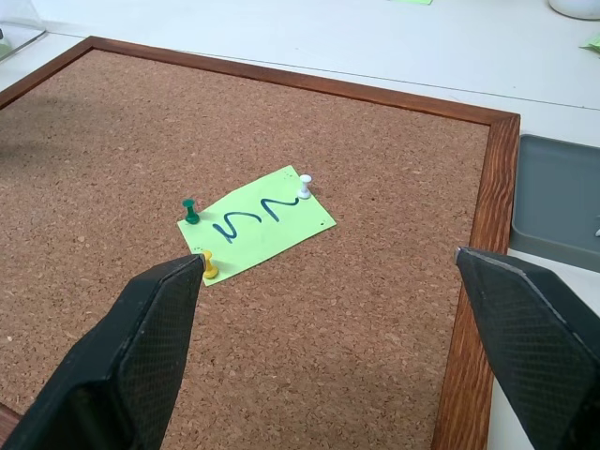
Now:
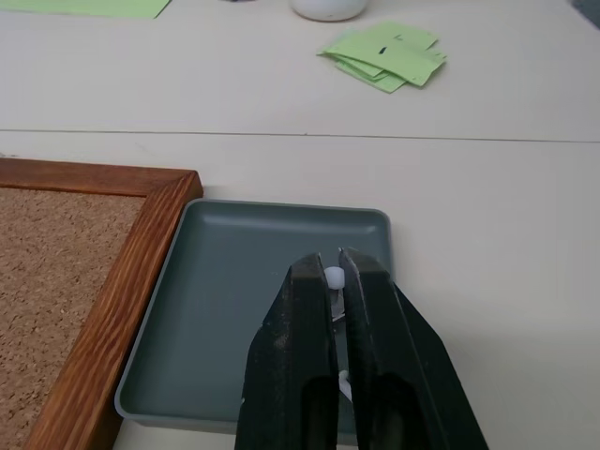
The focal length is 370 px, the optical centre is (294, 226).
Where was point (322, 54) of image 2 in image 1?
[586, 47]
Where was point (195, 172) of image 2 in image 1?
[519, 115]
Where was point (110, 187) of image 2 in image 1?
[462, 116]
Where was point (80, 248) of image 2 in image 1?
[456, 147]
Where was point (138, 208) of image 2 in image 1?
[485, 131]
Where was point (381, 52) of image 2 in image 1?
out of view
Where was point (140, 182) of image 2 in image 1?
[482, 115]
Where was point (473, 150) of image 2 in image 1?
out of view
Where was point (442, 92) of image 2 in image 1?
out of view
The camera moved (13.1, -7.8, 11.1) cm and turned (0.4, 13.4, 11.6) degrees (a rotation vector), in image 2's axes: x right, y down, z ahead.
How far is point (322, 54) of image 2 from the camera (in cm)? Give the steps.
Same point in image 1: (586, 47)
Lens distortion: small
With the camera's turn undone = (586, 47) rotated by (-0.4, -13.4, -11.6) degrees = (431, 32)
Parallax in x = 431 − 322 = 109 px
Pixels from centre = 431 − 294 = 137 px
Depth = (focal length × move right − pixels from centre × move ahead) / parallax = (370 × 13.1 − 137 × 11.1) / 109 = (4847 − 1520.7) / 109 = 3326.3 / 109 = 30.5 cm
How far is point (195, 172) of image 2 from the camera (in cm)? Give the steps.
Same point in image 1: (519, 115)
Lens distortion: small
With the camera's turn undone = (519, 115) rotated by (-0.4, -13.4, -11.6) degrees = (391, 98)
Parallax in x = 391 − 195 = 196 px
Pixels from centre = 391 − 294 = 97 px
Depth = (focal length × move right − pixels from centre × move ahead) / parallax = (370 × 13.1 − 97 × 11.1) / 196 = (4847 − 1076.7) / 196 = 3770.3 / 196 = 19.2 cm
